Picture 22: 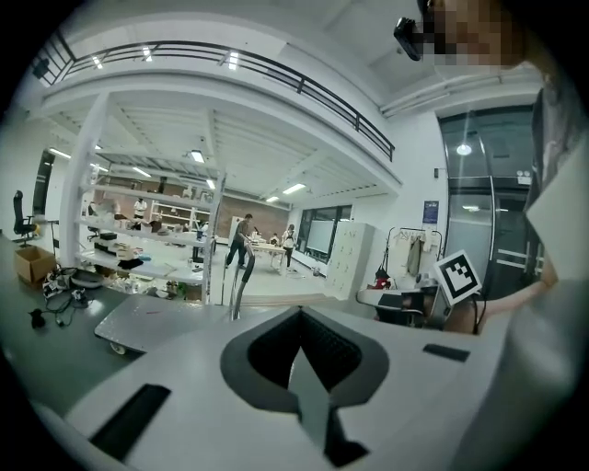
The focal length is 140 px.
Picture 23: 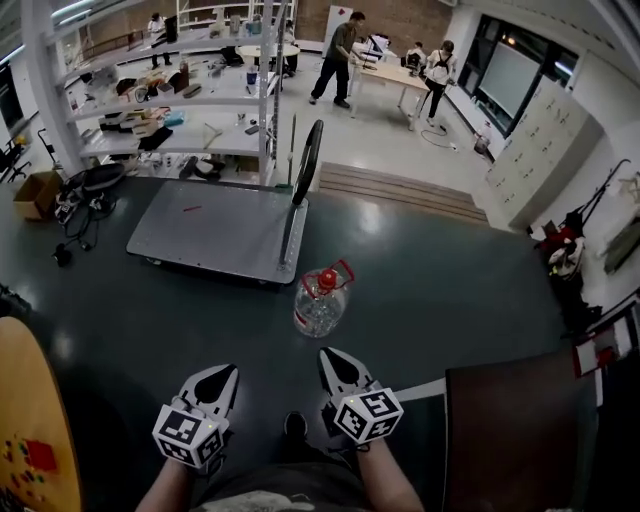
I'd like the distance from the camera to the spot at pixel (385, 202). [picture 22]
9.8 ft
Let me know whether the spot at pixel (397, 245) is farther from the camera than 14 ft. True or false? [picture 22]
false
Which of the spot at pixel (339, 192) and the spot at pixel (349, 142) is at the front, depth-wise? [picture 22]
the spot at pixel (349, 142)
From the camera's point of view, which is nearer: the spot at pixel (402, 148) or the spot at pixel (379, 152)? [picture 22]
the spot at pixel (379, 152)
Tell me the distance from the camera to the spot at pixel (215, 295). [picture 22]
7.0 ft
